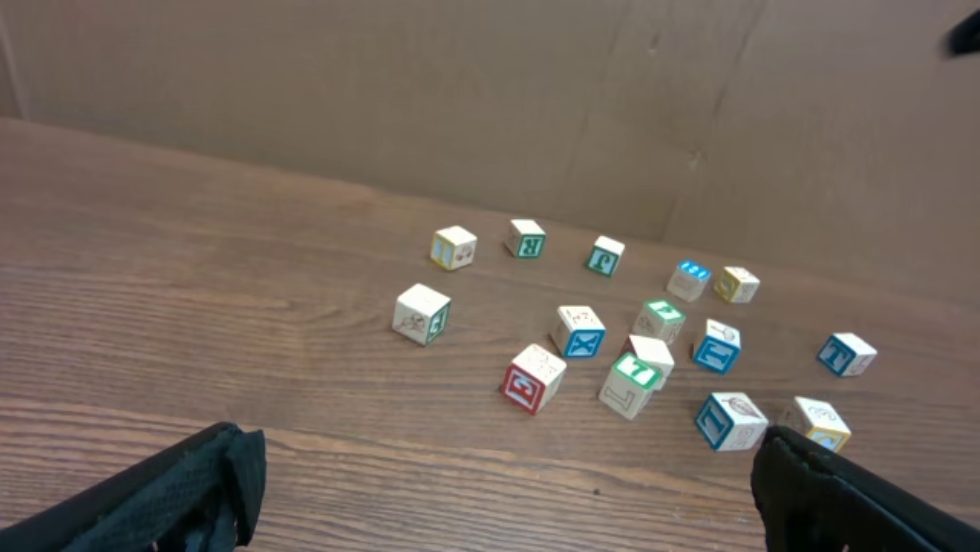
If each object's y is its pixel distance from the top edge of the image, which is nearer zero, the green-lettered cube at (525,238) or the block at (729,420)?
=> the green-lettered cube
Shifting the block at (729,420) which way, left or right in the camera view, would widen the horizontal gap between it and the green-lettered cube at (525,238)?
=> right
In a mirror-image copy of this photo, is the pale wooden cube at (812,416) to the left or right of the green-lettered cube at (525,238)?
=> left
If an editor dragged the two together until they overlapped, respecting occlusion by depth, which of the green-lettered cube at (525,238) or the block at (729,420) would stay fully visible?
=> the block
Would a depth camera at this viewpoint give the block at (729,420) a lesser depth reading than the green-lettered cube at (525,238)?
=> yes
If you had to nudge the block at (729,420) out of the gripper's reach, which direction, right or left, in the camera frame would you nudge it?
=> right
